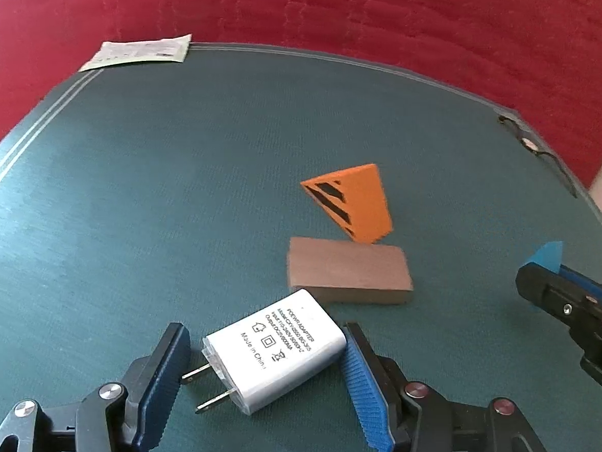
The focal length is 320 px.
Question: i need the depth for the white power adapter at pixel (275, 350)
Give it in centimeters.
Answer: 10.1

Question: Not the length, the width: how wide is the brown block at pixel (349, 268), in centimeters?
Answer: 3.0

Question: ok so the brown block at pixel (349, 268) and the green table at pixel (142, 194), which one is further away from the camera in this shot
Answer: green table

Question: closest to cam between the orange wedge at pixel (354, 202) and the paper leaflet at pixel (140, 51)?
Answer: orange wedge

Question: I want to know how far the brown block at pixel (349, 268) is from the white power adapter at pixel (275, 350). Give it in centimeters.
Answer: 5.9

